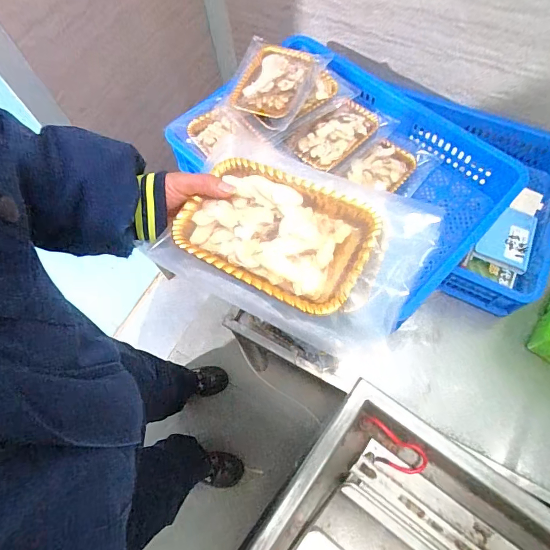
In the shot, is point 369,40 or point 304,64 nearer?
point 304,64

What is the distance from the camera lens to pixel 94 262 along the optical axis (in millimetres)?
1405

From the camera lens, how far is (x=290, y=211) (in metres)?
0.379

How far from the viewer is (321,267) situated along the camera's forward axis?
1.180 feet

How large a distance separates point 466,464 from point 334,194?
300mm

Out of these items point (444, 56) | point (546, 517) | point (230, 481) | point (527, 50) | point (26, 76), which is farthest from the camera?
point (230, 481)

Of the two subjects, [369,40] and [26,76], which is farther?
[369,40]

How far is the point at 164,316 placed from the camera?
4.454 feet

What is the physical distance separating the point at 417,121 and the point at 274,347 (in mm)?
561

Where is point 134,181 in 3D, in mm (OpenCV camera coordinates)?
(-142, -94, 387)

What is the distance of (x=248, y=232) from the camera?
0.372 m

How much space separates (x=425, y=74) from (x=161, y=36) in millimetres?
636

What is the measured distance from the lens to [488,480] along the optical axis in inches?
14.85

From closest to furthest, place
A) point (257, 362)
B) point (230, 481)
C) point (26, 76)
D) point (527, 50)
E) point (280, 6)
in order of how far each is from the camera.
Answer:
point (26, 76) → point (527, 50) → point (280, 6) → point (230, 481) → point (257, 362)

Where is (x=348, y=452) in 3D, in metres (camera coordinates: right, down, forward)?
(0.087, 0.209, 0.454)

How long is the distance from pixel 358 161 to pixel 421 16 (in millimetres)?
321

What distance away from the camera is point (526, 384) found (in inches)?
30.36

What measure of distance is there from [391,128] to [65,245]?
0.681m

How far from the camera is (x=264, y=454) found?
3.793 feet

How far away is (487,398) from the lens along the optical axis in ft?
2.536

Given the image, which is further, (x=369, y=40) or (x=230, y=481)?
(x=230, y=481)

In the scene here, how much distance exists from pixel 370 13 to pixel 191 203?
733mm

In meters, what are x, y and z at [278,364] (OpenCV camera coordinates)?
(0.011, 0.289, 1.240)
